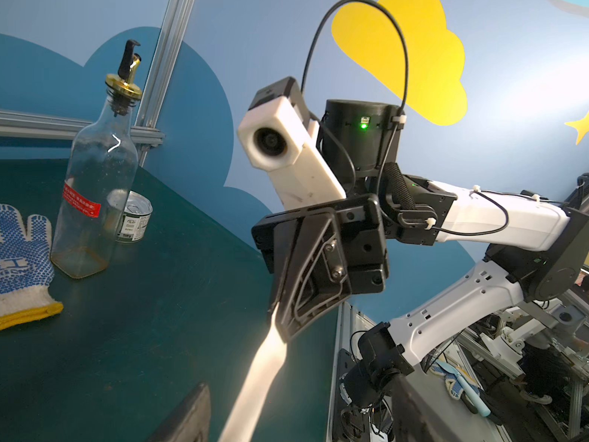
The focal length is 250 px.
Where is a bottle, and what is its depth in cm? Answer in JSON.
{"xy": [103, 152], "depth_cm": 28.7}
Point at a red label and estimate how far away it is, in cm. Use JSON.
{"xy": [88, 207], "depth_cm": 30.8}
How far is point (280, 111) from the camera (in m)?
0.135
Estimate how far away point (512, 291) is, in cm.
36.9
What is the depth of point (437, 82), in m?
0.543
